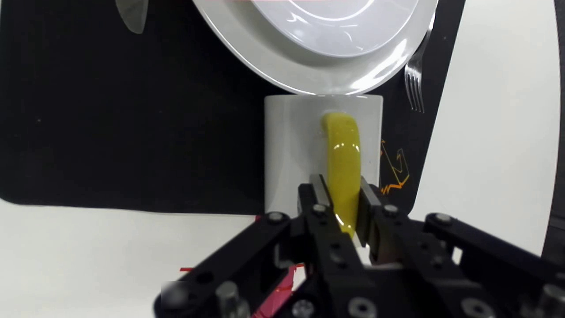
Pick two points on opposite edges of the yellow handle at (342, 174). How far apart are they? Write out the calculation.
Physical span ~ 1.6 cm
Opposite edges: (327, 176), (360, 173)
Span in pixels = sqrt((360 - 327)**2 + (176 - 173)**2) = 33 px
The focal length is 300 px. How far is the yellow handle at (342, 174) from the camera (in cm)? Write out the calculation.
Distance = focal length * physical span / span in pixels = 300 * 1.6 / 33 = 14.5 cm
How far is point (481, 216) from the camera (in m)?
0.427
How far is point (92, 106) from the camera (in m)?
0.188
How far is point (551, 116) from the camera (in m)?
0.469
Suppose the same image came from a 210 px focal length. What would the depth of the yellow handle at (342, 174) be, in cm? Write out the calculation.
Distance = focal length * physical span / span in pixels = 210 * 1.6 / 33 = 10.2 cm
